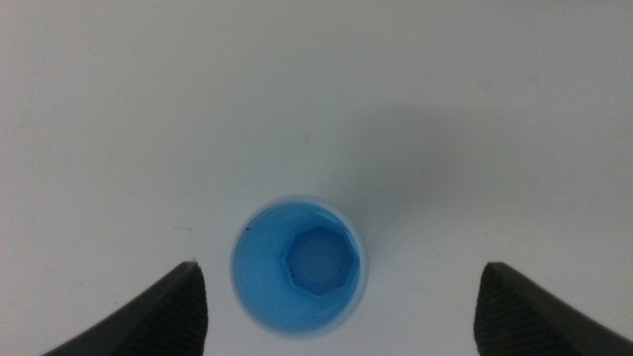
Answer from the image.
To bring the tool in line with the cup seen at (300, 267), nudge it left.
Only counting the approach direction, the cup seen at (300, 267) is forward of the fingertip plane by 6.4 in.
